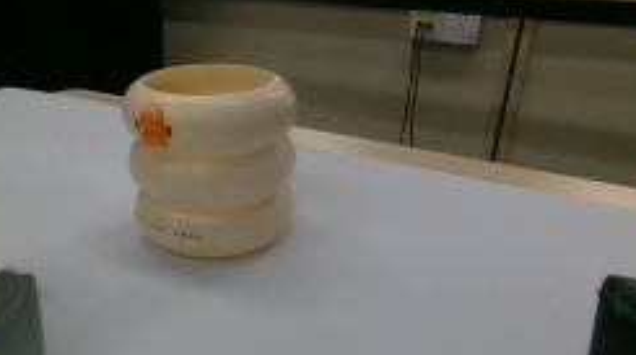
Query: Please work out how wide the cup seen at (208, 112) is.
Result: Best guess: 9.6 cm.
